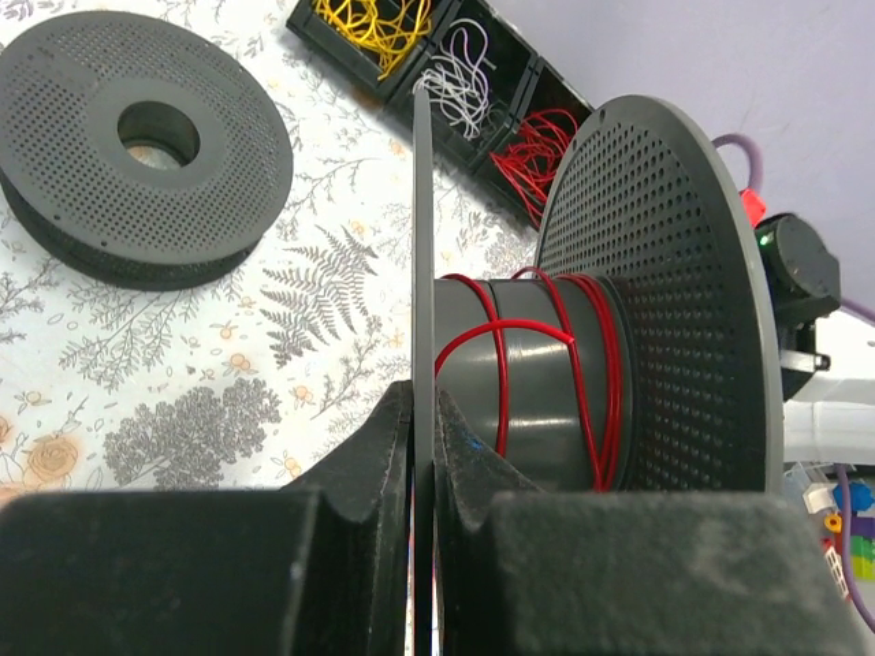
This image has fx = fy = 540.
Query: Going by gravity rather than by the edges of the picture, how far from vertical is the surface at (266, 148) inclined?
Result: 89°
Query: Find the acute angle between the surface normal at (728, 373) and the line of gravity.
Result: 63°
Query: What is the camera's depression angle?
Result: 53°
